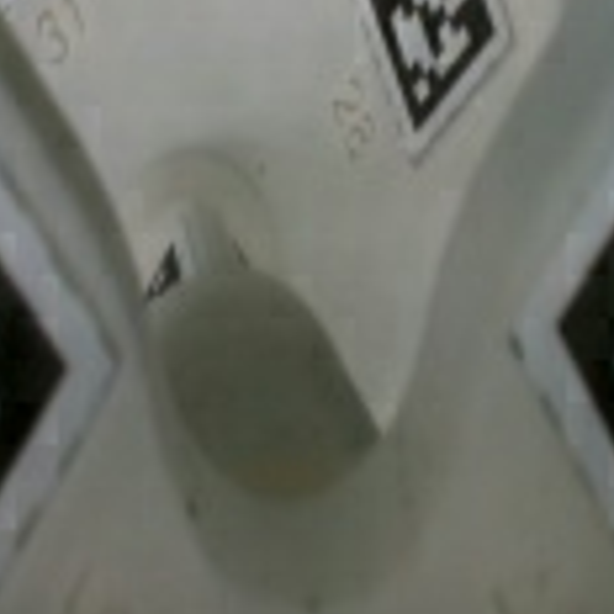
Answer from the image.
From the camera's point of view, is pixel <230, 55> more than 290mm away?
no
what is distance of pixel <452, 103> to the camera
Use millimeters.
Estimated at 174mm.
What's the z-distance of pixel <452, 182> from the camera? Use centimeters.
Somewhere near 17.1cm.
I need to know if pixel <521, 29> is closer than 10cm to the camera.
no
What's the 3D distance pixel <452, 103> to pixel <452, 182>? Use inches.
Somewhere around 0.4in.
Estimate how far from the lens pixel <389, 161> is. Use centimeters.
17.0cm, roughly.
